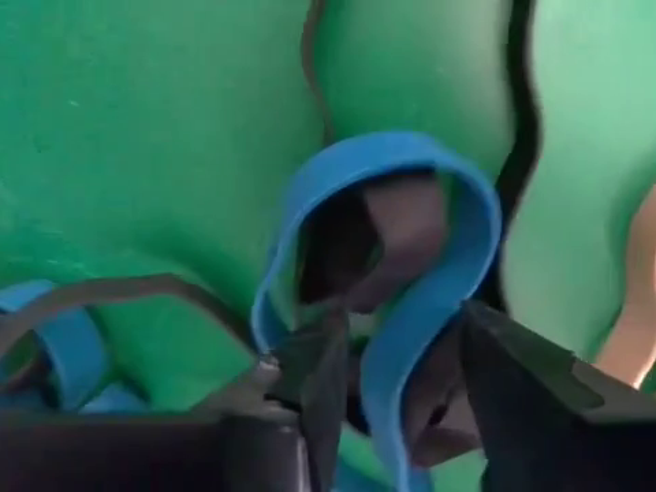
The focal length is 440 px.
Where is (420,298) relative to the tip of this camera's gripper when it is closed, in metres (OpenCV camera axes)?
(0.005, -0.004, 0.012)

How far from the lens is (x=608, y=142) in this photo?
4.43 inches

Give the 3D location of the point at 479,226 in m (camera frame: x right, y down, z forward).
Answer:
(0.039, -0.005, 0.111)

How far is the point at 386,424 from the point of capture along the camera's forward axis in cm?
11.9

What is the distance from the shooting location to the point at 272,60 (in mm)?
119

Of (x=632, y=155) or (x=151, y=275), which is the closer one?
(x=632, y=155)

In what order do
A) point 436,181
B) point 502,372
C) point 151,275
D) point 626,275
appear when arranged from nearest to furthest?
point 502,372 → point 436,181 → point 626,275 → point 151,275

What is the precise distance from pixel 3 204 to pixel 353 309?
119mm

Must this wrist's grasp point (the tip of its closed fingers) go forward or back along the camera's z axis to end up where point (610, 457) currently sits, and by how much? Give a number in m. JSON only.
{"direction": "back", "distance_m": 0.057}

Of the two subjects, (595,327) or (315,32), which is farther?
(595,327)

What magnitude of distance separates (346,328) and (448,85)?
0.070m

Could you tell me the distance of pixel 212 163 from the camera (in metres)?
0.134

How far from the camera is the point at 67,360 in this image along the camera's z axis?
145mm

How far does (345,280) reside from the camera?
0.385 feet

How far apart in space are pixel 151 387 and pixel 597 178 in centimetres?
16.5

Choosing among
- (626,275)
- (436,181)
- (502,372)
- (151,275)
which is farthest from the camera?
(151,275)

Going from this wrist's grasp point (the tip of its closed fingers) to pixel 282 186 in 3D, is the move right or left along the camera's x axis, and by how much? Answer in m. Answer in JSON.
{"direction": "left", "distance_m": 0.034}

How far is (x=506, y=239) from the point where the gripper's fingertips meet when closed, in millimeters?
44

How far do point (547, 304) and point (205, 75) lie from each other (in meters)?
0.123

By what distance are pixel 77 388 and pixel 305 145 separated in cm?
10.6

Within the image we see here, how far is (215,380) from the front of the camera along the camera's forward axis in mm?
169

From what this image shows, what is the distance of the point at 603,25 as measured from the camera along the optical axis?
0.101m

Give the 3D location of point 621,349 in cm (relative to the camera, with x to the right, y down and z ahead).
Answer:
(9.4, 3.3, 13.3)

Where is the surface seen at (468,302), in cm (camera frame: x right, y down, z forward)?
(3.4, 1.4, 10.4)

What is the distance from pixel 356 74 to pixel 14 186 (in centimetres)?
11.4

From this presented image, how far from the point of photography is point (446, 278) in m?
0.117

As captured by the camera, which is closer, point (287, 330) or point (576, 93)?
point (576, 93)
